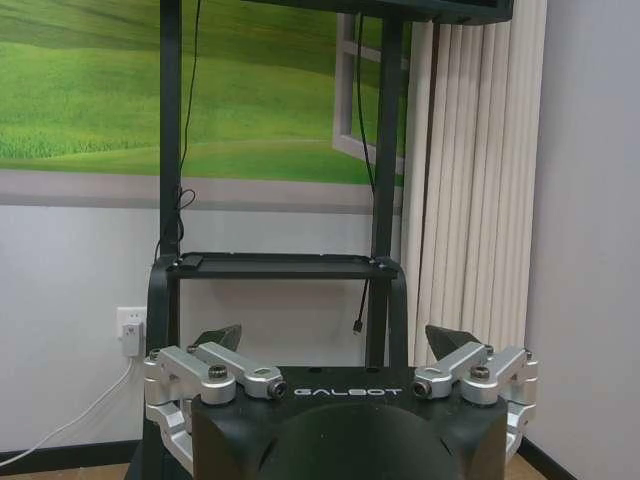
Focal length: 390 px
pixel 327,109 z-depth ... 1065 mm.
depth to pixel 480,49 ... 999 mm.
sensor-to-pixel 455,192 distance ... 1022 mm.
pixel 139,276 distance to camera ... 1010 mm.
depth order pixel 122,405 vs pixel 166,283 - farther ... Pixel 122,405.
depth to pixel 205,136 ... 1004 mm.
